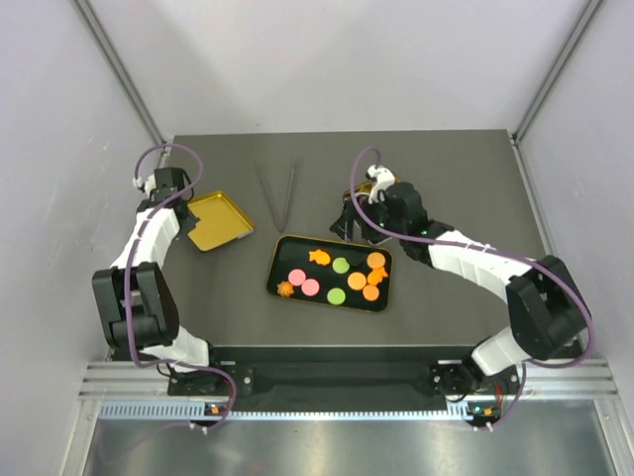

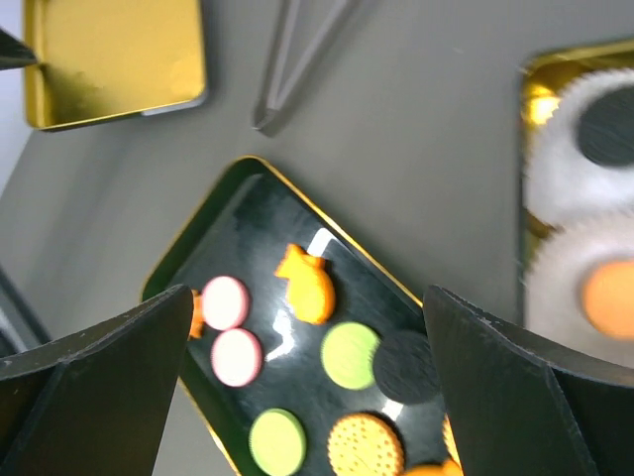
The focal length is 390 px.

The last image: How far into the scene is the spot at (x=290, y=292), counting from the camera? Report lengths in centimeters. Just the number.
28.8
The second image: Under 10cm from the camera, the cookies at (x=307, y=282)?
no
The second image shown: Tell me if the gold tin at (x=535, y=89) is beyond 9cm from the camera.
yes
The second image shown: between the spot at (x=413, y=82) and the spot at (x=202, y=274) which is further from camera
spot at (x=202, y=274)
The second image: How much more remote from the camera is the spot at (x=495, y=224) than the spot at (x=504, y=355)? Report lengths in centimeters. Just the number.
16.1
